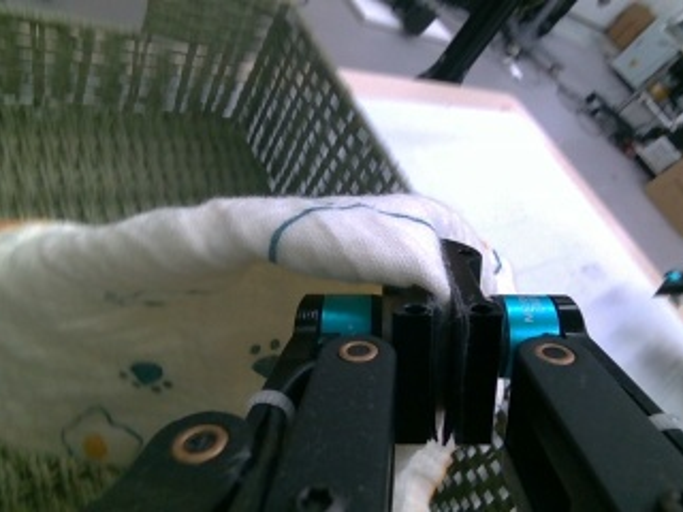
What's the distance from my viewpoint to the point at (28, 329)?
Around 0.161 meters.

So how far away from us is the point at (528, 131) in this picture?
Around 0.750 meters.

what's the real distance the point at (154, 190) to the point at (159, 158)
Around 0.031 meters.

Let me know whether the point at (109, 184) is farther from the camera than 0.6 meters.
No.

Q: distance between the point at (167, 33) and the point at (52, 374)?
Around 0.238 meters.

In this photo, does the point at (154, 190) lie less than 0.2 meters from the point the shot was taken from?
No.

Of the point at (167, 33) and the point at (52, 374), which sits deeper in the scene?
The point at (167, 33).

